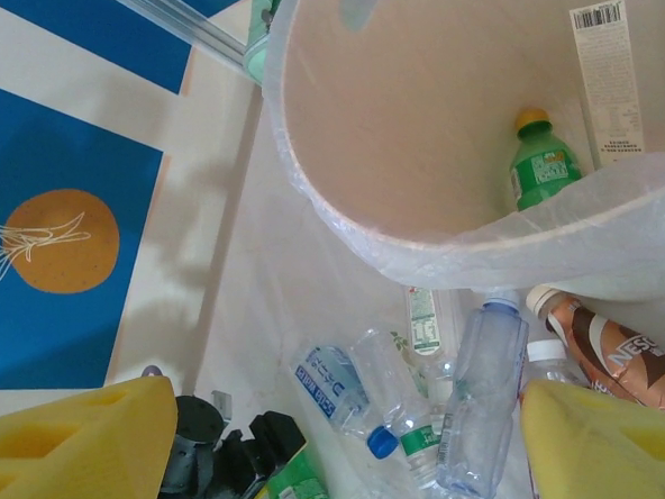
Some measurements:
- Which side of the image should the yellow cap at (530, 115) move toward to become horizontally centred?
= left
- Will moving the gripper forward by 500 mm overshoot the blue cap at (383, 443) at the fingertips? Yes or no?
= yes
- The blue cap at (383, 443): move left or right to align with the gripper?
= left
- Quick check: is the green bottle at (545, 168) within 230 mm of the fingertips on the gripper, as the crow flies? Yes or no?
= no
